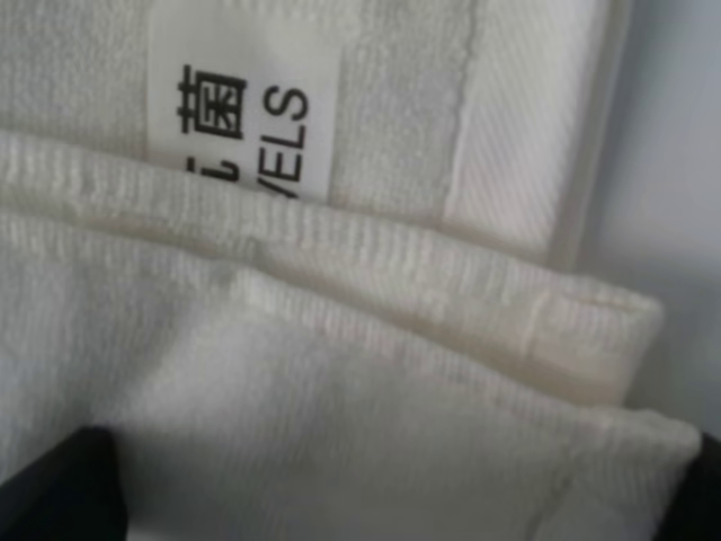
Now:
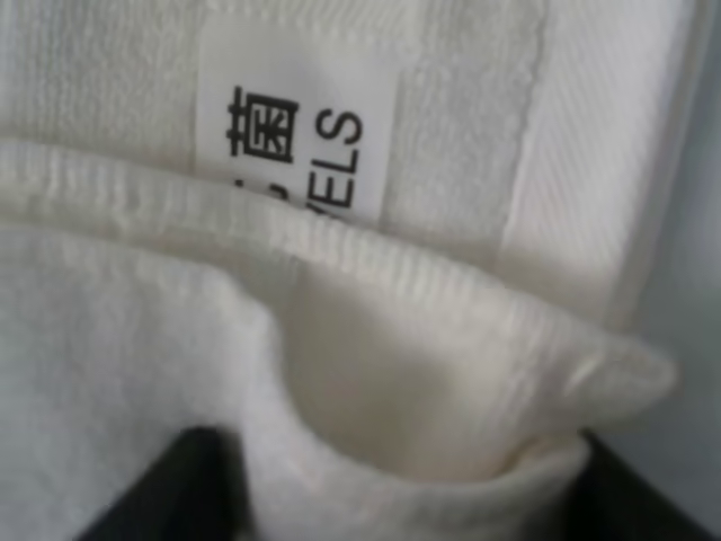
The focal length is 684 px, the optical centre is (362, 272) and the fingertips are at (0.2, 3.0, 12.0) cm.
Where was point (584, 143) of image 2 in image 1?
[517, 116]
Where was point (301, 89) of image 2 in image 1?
[248, 67]
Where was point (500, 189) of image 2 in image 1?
[441, 161]
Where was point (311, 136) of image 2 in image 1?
[259, 113]
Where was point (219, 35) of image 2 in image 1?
[167, 15]
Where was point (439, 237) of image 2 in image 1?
[387, 207]
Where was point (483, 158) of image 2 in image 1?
[424, 132]
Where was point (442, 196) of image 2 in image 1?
[387, 168]
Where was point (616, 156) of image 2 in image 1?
[547, 126]
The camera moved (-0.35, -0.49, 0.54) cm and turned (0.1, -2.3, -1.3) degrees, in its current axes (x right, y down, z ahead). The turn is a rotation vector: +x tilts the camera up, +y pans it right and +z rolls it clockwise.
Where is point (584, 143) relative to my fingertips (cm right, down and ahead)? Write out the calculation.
Same point in image 1: (517, 116)
Lens distortion: small
With the camera's turn undone = (517, 116) rotated by (-0.1, 2.3, 1.3) degrees = (550, 120)
Parallax in x = 550 - 584 = -34 px
Pixels from centre = 550 - 362 = 188 px
Depth = (focal length * move right - pixels from centre * move ahead) / parallax = (684 * (-0.35) - 188 * 0.54) / (-34) = (-239.4 - 101.52) / (-34) = -340.92 / (-34) = 10.0 cm
Right of the camera = (x - centre x) * depth / focal length = (584 - 362) * 10.0 / 684 = 3.2 cm
Down from the camera = (y - centre y) * depth / focal length = (143 - 272) * 10.0 / 684 = -1.9 cm
From the fingertips = (right, down, depth) - fingertips = (3.2, -1.9, 10.0) - (0.2, 3.0, 12.0) = (3.0, -4.9, -2.0) cm
Is that point where the fingertips would close? no
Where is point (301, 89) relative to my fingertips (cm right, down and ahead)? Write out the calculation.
Same point in image 1: (248, 67)
Lens distortion: small
With the camera's turn undone = (248, 67) rotated by (-0.1, 2.3, 1.3) degrees = (281, 67)
Parallax in y = 67 - 89 = -22 px
Pixels from centre = 67 - 272 = -205 px
Depth = (focal length * move down - pixels from centre * move ahead) / parallax = (684 * (-0.49) - (-205) * 0.54) / (-22) = (-335.16 - (-110.7)) / (-22) = -224.46 / (-22) = 10.2 cm
Right of the camera = (x - centre x) * depth / focal length = (301 - 362) * 10.2 / 684 = -0.9 cm
Down from the camera = (y - centre y) * depth / focal length = (89 - 272) * 10.2 / 684 = -2.7 cm
From the fingertips = (right, down, depth) - fingertips = (-0.9, -2.7, 10.2) - (0.2, 3.0, 12.0) = (-1.1, -5.7, -1.8) cm
Is that point where the fingertips would close? no
